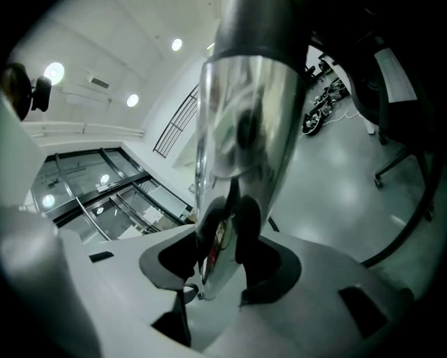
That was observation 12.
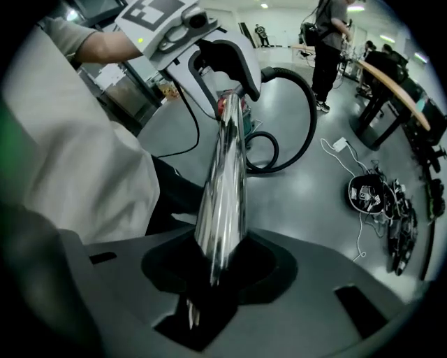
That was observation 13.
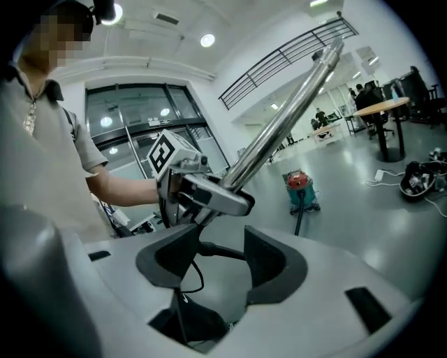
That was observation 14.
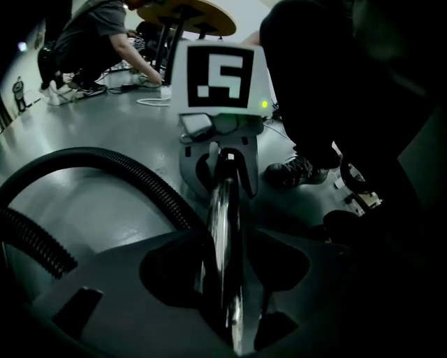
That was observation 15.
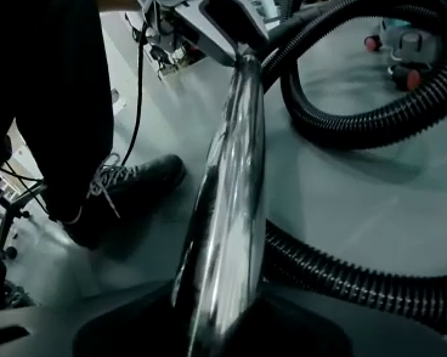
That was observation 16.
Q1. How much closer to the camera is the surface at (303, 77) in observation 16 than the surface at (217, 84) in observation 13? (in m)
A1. 1.41 metres

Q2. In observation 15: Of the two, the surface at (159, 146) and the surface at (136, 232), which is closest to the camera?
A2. The surface at (136, 232)

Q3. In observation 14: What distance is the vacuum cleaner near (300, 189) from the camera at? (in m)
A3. Around 1.02 metres

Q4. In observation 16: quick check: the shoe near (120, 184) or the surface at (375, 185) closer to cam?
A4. The surface at (375, 185)

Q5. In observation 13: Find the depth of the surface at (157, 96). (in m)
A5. Around 2.12 metres

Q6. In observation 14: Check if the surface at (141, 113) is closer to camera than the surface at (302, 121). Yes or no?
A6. Yes

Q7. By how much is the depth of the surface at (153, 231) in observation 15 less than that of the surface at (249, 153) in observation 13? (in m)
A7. 0.88 metres

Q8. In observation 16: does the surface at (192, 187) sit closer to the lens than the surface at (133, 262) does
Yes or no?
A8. No

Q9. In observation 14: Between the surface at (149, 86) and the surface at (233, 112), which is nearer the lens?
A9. The surface at (149, 86)

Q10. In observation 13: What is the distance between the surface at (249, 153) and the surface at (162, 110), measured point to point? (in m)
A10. Around 2.43 metres

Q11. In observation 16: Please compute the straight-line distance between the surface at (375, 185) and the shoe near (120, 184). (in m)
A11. Around 0.36 metres

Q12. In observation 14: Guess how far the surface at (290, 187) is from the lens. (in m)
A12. Around 1.12 metres

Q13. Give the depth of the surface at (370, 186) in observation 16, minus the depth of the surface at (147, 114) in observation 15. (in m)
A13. -0.16 metres

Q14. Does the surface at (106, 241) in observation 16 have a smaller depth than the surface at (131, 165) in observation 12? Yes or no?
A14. Yes

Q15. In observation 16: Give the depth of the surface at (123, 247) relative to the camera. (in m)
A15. Around 0.26 metres

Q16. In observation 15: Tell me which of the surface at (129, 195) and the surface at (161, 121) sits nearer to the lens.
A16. The surface at (129, 195)

